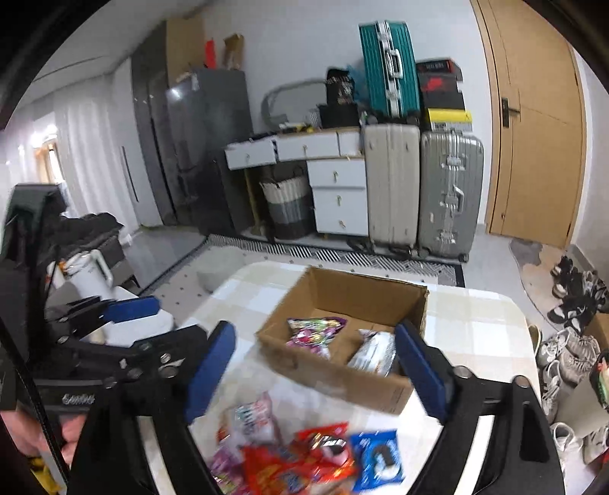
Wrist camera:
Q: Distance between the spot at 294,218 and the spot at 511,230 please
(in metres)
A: 2.0
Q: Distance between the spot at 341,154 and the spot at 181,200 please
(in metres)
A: 1.9
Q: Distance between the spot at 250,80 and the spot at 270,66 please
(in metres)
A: 0.3
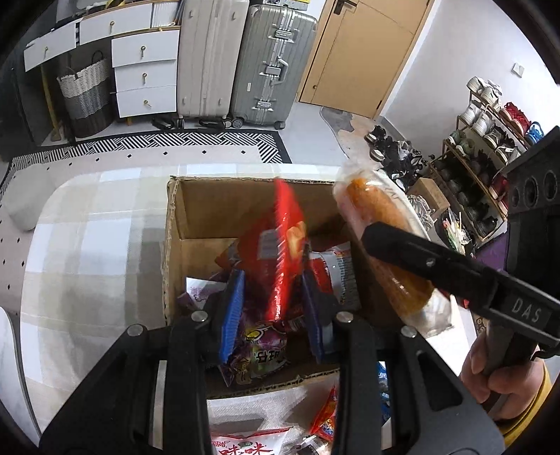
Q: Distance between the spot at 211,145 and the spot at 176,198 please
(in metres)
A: 1.1
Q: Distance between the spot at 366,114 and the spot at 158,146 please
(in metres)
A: 2.2
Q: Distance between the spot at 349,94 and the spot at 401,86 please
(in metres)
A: 0.7
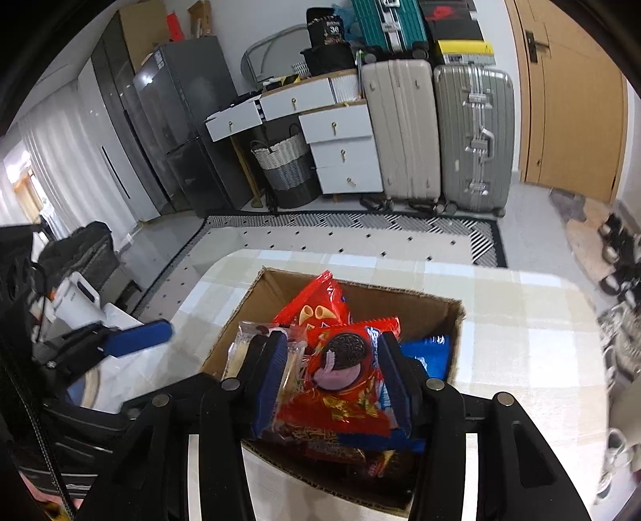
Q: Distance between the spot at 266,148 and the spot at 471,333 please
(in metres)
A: 1.5
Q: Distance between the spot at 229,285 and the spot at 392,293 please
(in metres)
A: 0.4
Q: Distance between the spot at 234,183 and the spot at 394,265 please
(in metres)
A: 1.8
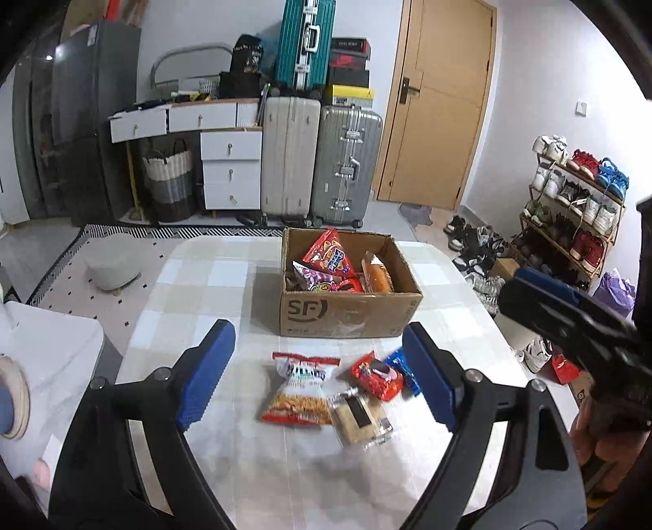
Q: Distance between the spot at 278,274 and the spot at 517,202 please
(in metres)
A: 2.4
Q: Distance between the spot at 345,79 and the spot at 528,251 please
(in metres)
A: 1.8
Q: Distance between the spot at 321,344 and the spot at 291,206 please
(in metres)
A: 1.3
